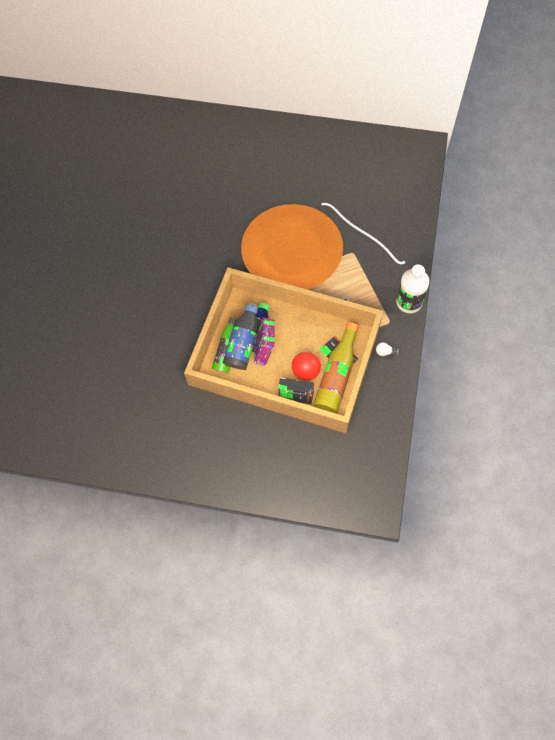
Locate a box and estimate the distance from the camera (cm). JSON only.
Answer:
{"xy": [264, 341], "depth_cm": 174.1}

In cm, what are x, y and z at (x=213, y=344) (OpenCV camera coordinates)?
(-15.9, -6.4, 189.8)

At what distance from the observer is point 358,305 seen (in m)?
1.850

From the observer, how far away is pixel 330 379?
1.790 m

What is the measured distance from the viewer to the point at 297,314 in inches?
75.79

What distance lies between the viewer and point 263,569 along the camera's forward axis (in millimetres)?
2431

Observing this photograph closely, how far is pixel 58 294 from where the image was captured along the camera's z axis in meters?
1.968

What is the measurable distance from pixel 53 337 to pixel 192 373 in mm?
396

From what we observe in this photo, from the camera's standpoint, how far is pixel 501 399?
2635 mm

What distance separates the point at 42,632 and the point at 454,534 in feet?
4.369

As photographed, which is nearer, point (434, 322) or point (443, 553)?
point (443, 553)

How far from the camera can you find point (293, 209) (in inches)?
80.12

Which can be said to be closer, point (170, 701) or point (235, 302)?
point (235, 302)

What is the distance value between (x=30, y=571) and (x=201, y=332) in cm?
113.6

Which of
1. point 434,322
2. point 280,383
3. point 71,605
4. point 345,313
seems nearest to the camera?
point 280,383

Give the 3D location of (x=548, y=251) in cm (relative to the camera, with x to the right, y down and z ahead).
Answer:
(101.8, -44.6, 286.2)

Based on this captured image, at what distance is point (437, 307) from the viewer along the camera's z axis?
2781 millimetres

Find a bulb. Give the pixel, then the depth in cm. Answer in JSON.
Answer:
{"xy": [385, 349], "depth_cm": 185.2}

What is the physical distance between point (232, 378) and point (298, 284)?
30.2 cm
